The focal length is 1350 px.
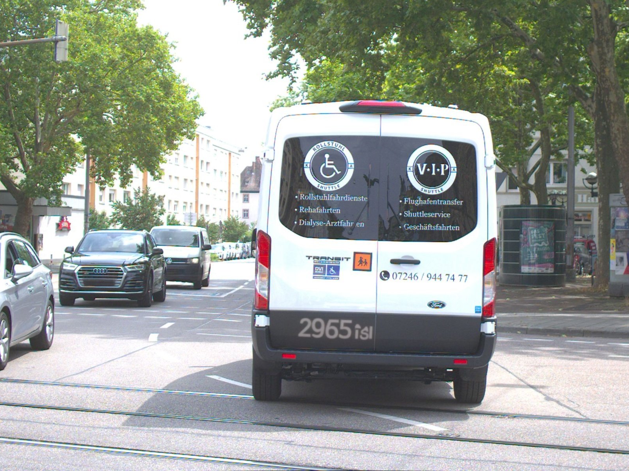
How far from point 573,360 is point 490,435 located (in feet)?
24.3

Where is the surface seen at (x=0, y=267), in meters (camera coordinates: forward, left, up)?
(15.68, 3.65, -0.37)

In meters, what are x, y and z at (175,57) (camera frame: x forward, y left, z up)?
(68.52, 7.06, 9.00)

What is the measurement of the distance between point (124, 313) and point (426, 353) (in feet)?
52.4

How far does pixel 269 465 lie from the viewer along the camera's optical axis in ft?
28.3

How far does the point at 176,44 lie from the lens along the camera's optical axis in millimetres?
68556

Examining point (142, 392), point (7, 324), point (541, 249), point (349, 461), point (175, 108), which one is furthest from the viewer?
point (175, 108)

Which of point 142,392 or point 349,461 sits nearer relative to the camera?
point 349,461

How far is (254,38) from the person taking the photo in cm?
3038

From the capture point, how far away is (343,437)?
32.0 feet

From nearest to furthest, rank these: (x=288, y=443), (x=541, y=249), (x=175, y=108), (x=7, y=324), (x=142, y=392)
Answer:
(x=288, y=443), (x=142, y=392), (x=7, y=324), (x=541, y=249), (x=175, y=108)

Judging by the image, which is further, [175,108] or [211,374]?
[175,108]

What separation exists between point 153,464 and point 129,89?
200 ft

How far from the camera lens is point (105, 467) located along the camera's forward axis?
831 centimetres

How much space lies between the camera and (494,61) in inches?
1852

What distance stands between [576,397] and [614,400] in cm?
37

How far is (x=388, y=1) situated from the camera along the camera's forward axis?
33.2 meters

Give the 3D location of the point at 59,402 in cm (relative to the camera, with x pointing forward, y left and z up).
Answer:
(1164, 220, -143)

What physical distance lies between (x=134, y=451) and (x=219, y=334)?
10970 mm

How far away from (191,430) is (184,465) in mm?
1436

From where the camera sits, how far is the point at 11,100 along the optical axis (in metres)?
75.8

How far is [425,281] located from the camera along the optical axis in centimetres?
1026

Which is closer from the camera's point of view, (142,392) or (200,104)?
(142,392)
